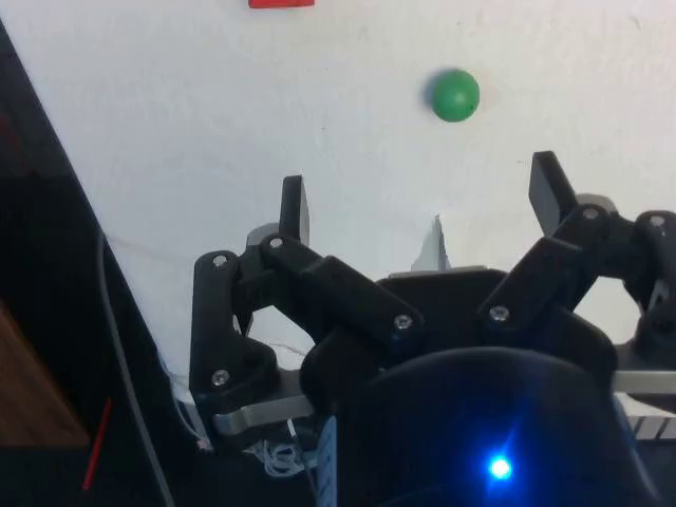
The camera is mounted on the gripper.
A gripper closing on the green ball at (456, 89) needs an opening of about 4.0 cm.
Relative to the camera, the green ball at (456, 89) sits at a depth of 55.0 cm.
